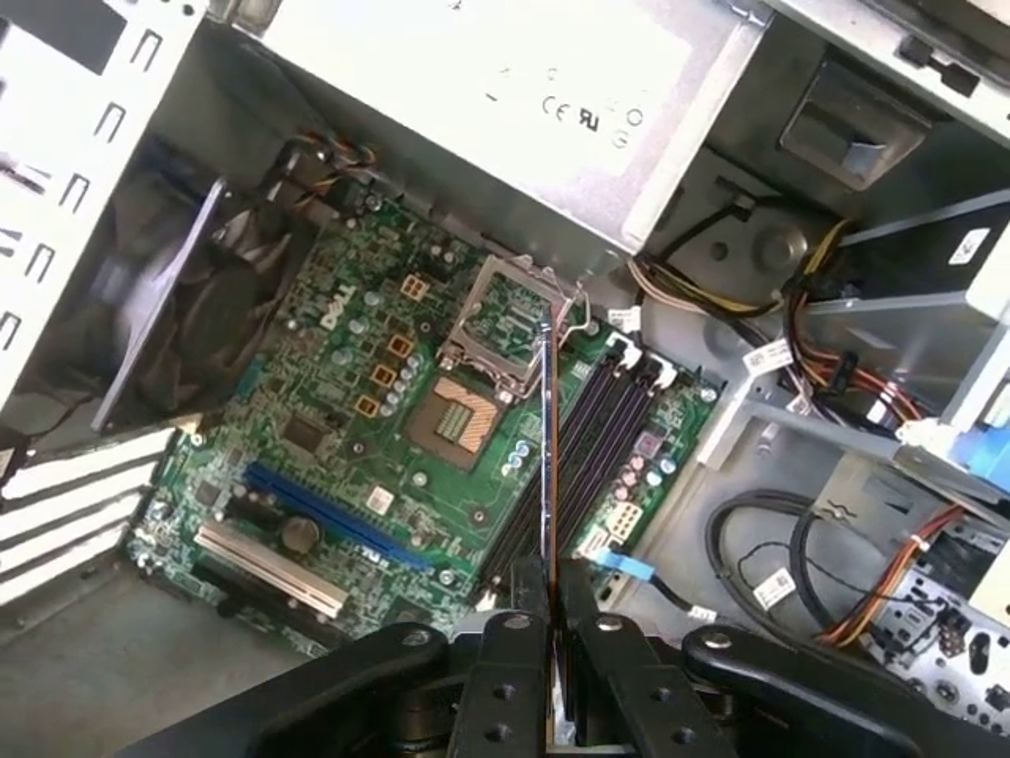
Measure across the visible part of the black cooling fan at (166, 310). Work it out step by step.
Actual size ≈ 8.6 cm
Endpoints: (106, 432), (226, 192)
Size in pixels = √((226 − 106)² + (432 − 192)²) = 268 px
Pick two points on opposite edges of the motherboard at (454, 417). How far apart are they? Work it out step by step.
Actual size ≈ 24.7 cm
Endpoints: (300, 649), (550, 274)
Size in pixels = √((550 − 300)² + (649 − 274)²) = 451 px
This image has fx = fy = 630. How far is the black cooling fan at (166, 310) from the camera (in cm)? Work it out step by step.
Distance = focal length × actual size ÷ size in pixels = 630 × 8.6 ÷ 268 = 20.2 cm
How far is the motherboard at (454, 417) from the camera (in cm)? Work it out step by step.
Distance = focal length × actual size ÷ size in pixels = 630 × 24.7 ÷ 451 = 34.5 cm
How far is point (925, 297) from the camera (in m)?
0.207
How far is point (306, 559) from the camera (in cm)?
34.4
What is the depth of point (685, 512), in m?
0.352
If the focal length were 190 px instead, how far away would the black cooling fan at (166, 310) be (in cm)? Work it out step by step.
Distance = focal length × actual size ÷ size in pixels = 190 × 8.6 ÷ 268 = 6.1 cm
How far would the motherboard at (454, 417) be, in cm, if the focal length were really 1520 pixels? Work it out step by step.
Distance = focal length × actual size ÷ size in pixels = 1520 × 24.7 ÷ 451 = 83.2 cm
